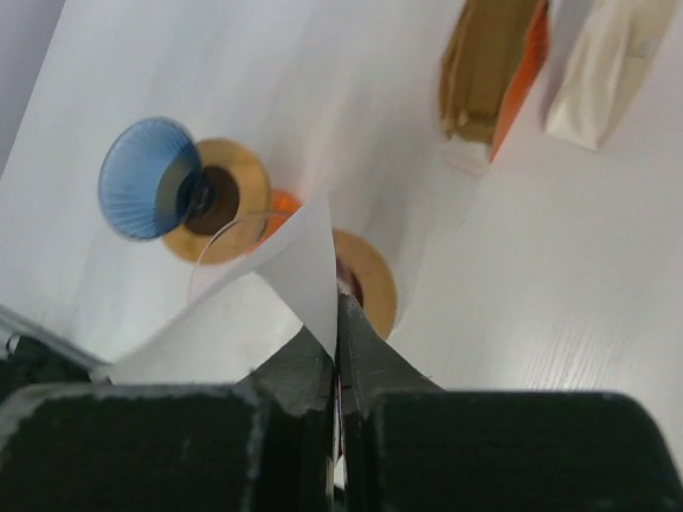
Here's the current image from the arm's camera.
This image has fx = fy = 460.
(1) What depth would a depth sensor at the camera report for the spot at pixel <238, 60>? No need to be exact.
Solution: approximately 602 mm
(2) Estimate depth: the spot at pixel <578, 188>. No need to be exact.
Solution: approximately 464 mm
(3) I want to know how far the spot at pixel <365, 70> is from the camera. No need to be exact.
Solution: approximately 547 mm
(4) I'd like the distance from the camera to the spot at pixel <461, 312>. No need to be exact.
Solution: approximately 486 mm
